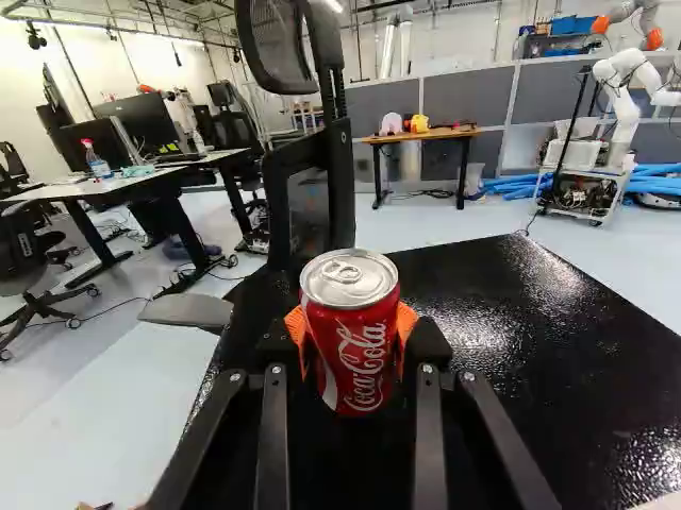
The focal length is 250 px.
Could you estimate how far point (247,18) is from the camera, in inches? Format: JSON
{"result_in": 16.6}
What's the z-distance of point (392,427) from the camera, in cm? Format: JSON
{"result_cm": 21.3}
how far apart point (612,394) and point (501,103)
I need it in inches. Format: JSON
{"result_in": 121.6}
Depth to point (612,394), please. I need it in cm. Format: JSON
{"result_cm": 20.2}
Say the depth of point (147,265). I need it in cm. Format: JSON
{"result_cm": 227.5}
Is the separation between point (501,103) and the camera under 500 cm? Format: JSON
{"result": true}
